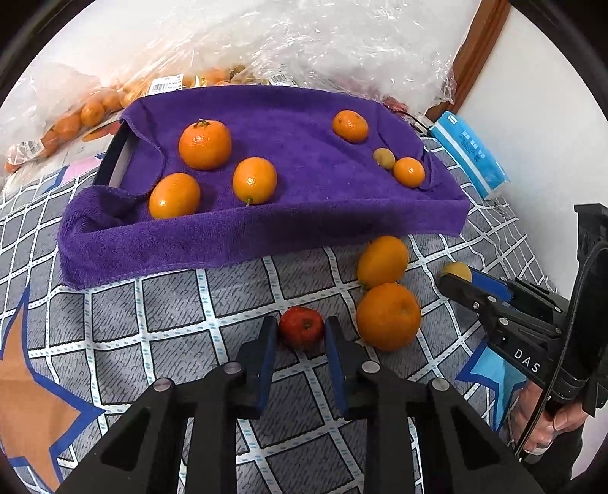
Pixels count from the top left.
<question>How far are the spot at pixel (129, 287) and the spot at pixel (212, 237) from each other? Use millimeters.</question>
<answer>65</answer>
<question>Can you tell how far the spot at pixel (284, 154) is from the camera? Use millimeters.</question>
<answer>201</answer>
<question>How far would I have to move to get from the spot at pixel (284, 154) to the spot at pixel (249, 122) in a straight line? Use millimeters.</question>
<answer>69</answer>
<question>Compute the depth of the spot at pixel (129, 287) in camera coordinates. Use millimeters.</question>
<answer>115</answer>
